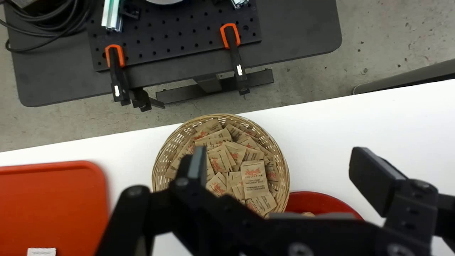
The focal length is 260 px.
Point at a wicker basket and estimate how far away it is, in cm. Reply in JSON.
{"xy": [283, 167], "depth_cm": 43.3}
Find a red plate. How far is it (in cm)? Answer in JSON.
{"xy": [323, 202], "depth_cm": 48.3}
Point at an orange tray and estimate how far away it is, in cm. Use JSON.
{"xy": [53, 199], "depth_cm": 50.4}
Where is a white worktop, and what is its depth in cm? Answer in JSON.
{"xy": [320, 138], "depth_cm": 48.7}
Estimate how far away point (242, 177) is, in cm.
45.3
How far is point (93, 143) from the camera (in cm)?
50.5
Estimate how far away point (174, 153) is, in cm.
45.8
